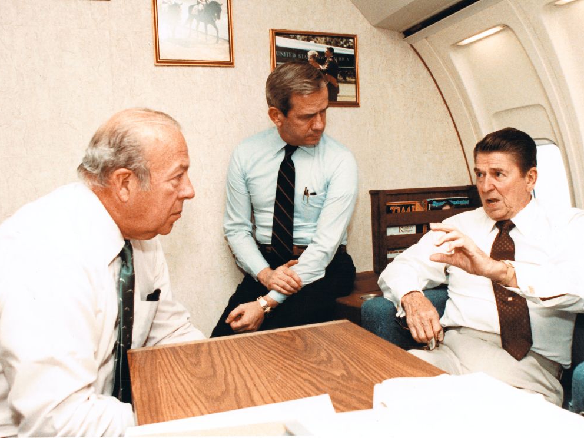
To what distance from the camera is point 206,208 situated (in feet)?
9.53

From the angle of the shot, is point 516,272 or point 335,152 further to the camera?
point 335,152

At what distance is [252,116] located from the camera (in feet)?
9.73

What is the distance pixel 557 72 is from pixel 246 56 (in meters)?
1.75

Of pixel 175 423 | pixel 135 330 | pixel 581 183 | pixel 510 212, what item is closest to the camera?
pixel 175 423

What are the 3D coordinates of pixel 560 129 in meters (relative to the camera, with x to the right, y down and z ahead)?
(1.52, -0.51, 2.71)

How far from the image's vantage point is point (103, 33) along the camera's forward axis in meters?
2.64

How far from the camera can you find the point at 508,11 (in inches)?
102

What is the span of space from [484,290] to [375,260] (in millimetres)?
1146

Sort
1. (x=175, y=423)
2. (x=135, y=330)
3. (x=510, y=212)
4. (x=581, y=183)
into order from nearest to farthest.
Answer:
(x=175, y=423) → (x=135, y=330) → (x=510, y=212) → (x=581, y=183)

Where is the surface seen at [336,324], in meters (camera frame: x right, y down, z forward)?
(0.16, 0.37, 1.70)

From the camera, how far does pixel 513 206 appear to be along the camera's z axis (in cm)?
213

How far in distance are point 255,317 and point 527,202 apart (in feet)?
4.57

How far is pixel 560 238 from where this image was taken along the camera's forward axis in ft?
6.51

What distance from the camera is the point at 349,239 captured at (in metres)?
3.24

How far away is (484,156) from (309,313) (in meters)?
1.17

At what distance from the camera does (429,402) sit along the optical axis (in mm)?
839

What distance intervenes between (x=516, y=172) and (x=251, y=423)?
173cm

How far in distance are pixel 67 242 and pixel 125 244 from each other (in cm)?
30

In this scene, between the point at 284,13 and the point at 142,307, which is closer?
the point at 142,307

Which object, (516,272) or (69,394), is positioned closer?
(69,394)

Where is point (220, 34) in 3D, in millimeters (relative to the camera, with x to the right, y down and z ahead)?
(-423, -1093, 2838)

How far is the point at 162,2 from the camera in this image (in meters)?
2.71
